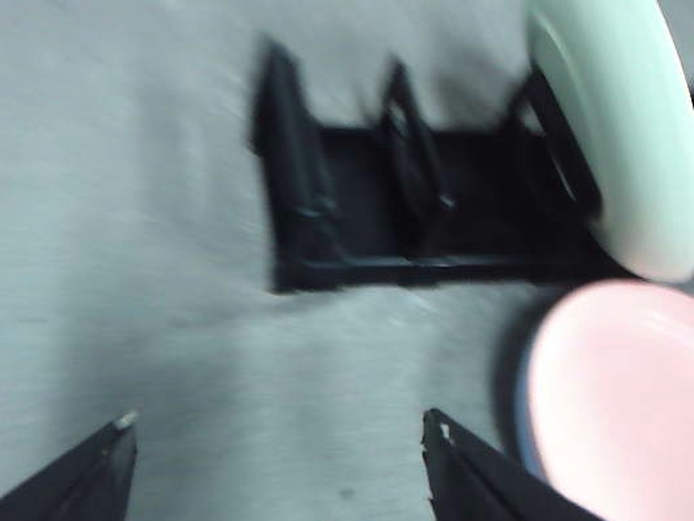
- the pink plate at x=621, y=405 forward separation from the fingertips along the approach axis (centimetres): 19.6
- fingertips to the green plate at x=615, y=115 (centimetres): 23.8
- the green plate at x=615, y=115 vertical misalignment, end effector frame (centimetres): up by 4.8
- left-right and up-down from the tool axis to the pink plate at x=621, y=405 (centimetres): right by 19.4; down by 11.4
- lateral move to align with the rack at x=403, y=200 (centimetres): right by 7.5
